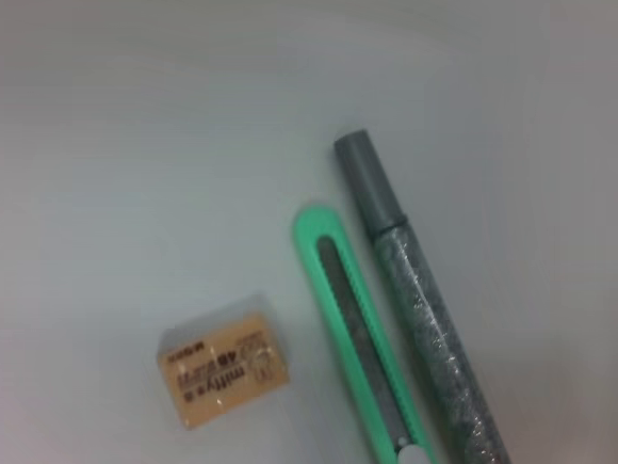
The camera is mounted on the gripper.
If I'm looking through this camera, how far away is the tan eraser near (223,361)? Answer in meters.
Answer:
0.178 m
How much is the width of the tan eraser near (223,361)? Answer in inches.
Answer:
0.8 in
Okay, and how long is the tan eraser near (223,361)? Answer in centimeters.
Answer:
3.2 cm
